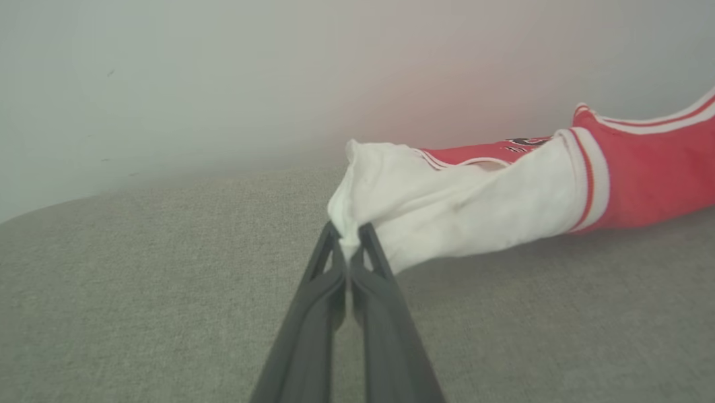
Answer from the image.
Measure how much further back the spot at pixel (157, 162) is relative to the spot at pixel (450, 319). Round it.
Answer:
0.25 meters
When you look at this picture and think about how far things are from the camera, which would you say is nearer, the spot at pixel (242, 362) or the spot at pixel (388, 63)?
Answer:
The spot at pixel (242, 362)
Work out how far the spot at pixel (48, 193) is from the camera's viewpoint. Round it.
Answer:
0.44 meters
